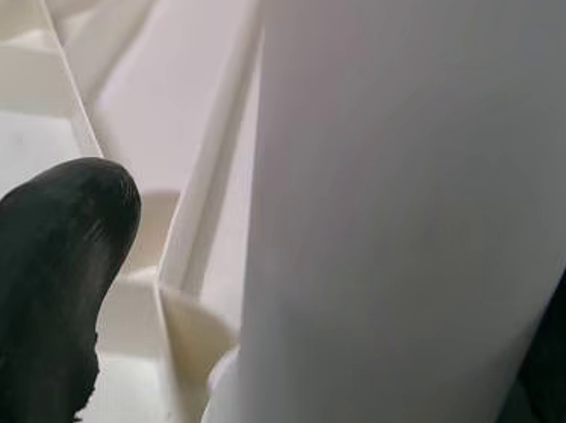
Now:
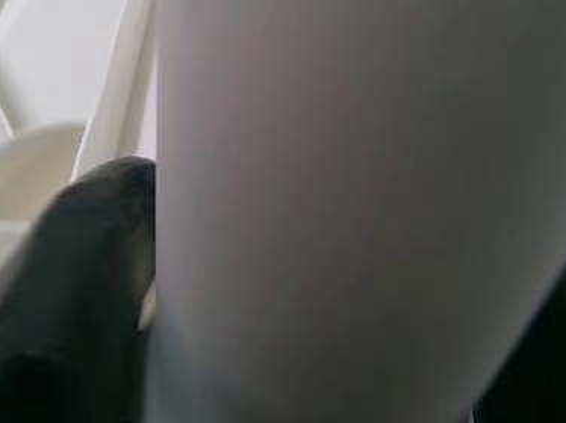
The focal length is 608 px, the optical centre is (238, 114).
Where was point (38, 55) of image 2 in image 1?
[139, 119]
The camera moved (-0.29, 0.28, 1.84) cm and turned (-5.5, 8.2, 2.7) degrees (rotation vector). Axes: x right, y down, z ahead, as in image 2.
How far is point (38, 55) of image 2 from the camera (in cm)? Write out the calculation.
Same point in image 1: (139, 119)
Lens distortion: small
Corrected for the turn = (139, 119) rotated by (5.5, -8.2, -2.7) degrees = (45, 67)
Parallax in y = 67 − 55 = 12 px
Pixels from centre = 67 − 114 = -47 px
Depth = (focal length × move down − pixels from centre × move ahead) / parallax = (608 × 0.28 − (-47) × 1.84) / 12 = (170.24 − (-86.48)) / 12 = 256.72 / 12 = 21.4 cm
